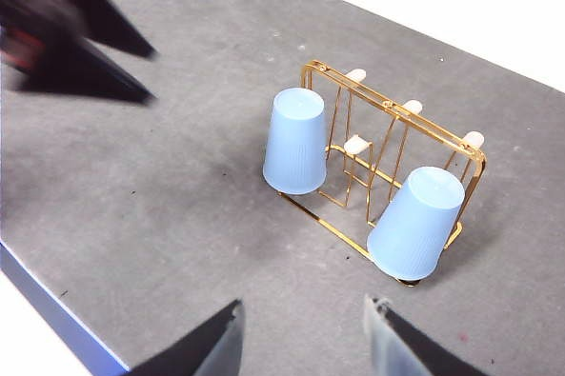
Question: Should you shift left or right to be lined up with the ribbed blue cup located at (295, 156)?
Answer: Left.

Question: How far forward must the end effector still travel before its fingertips come level with the ribbed blue cup located at (295, 156)?
Answer: 14.2 in.

